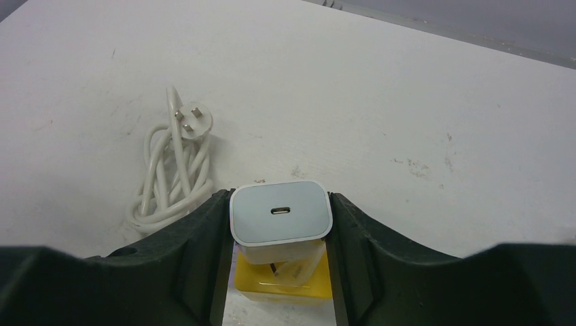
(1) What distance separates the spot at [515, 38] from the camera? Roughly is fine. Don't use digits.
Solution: Fifteen inches.
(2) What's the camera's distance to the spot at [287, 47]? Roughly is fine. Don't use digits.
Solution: Fifteen inches.
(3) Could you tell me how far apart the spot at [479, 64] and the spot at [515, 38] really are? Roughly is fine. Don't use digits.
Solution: Three inches.
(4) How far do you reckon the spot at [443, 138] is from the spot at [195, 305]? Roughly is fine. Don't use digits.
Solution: Twelve inches.
